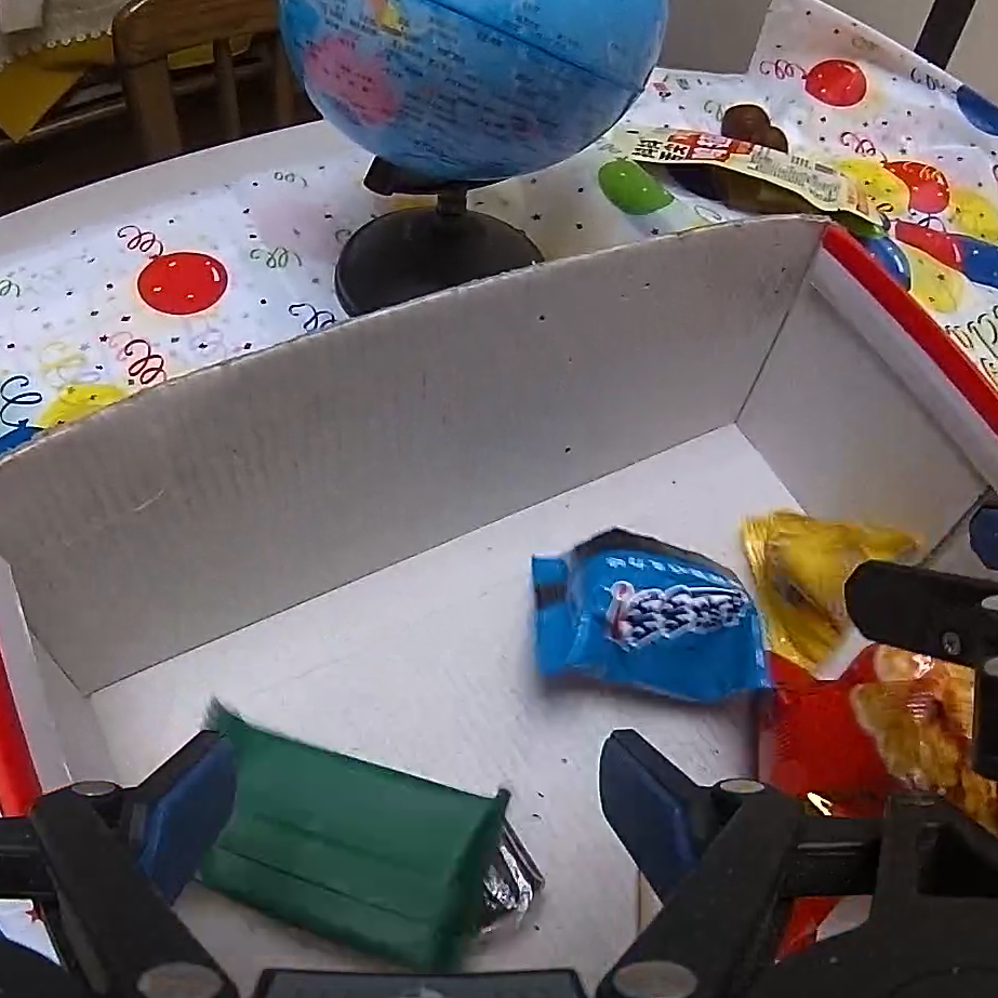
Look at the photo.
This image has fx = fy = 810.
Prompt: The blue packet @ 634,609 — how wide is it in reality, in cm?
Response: Maybe 4.4 cm.

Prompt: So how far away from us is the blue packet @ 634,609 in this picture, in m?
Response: About 0.226 m from the camera.

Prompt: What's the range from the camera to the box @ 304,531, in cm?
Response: Looks like 23.6 cm.

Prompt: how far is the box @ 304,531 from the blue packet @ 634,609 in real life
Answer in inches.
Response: I'd say 3.9 in.

